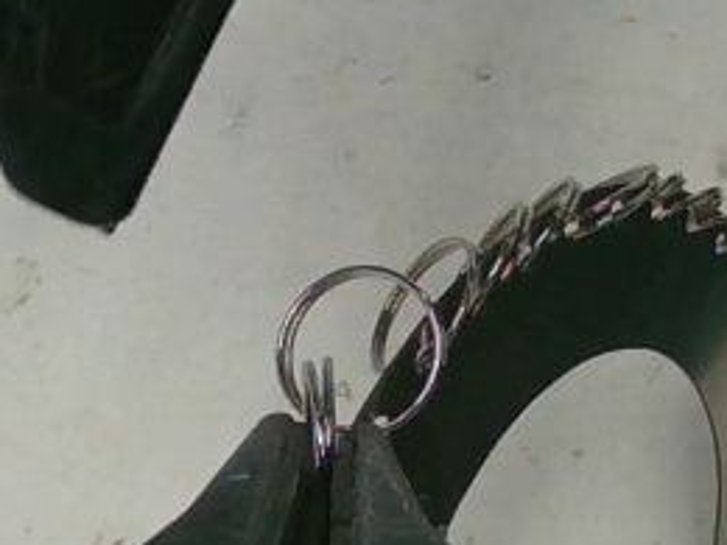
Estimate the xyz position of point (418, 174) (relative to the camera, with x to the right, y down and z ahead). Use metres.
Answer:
(0.016, -0.028, 0.353)

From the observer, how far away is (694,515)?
0.893 ft

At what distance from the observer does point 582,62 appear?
355 mm

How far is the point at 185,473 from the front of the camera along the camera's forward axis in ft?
1.06

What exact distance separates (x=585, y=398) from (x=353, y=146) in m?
0.11

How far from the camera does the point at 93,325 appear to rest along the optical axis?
362 millimetres

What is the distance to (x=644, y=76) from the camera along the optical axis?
0.34 meters

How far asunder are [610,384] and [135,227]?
16.1cm

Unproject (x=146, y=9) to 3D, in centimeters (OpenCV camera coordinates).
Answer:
(-2.1, -2.5, 11.7)

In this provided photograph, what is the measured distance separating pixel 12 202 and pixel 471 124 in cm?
15.7

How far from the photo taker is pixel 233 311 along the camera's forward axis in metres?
0.35

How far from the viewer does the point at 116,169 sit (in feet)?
0.40

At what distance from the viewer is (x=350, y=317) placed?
0.33 meters

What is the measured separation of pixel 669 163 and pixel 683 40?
0.04 meters

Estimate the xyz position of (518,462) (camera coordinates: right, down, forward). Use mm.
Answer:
(38, 46, 293)

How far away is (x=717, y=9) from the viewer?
0.35 meters
